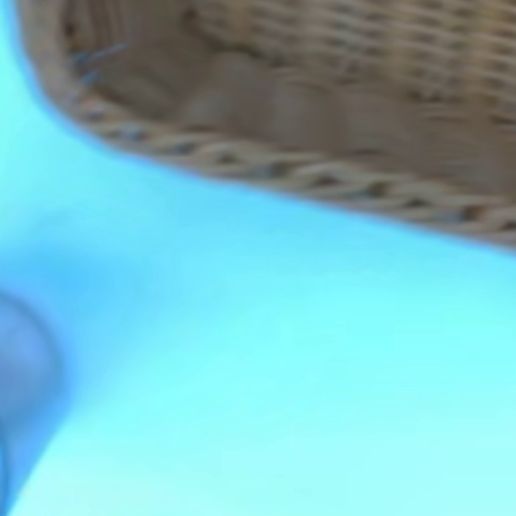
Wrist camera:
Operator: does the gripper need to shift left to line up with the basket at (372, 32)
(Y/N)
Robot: N
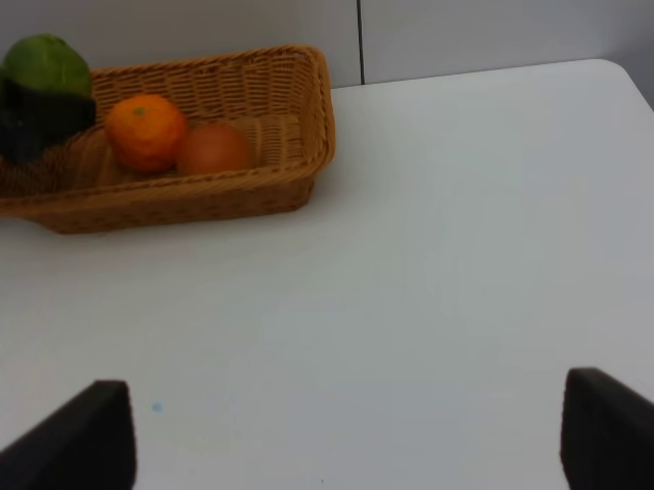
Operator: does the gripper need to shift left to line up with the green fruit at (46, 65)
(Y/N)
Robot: Y
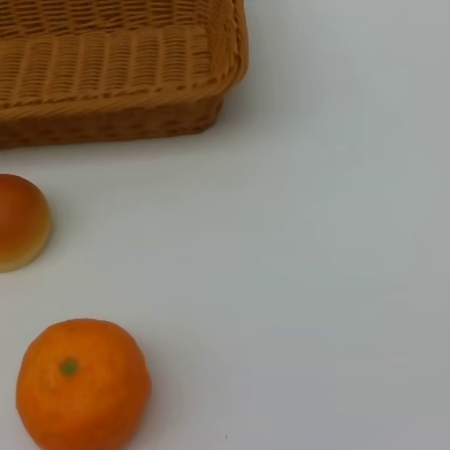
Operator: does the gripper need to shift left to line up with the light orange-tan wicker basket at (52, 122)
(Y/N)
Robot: Y
